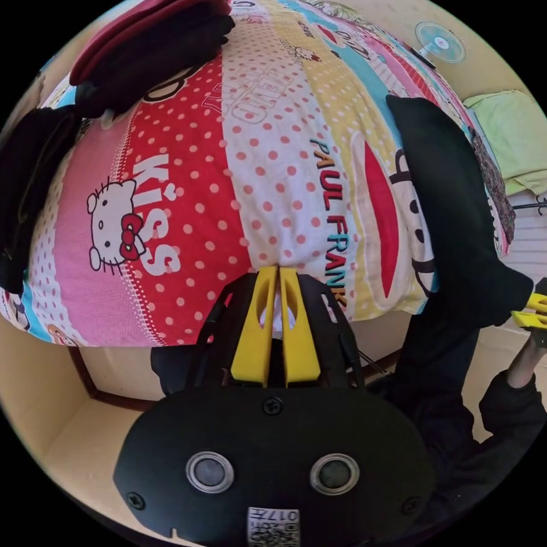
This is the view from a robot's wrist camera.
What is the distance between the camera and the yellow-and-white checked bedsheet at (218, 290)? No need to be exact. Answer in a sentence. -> I don't see the yellow-and-white checked bedsheet anywhere in the frame.
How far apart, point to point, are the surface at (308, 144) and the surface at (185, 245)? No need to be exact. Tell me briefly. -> About 14 centimetres apart.
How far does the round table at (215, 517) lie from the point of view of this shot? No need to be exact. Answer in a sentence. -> I can't see the round table here.
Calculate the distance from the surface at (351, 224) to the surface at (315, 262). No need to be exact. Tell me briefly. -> Approximately 5 centimetres.
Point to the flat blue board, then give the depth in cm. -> There isn't a flat blue board in this view.
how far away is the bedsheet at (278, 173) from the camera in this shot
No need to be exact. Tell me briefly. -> Estimated at 13 centimetres.
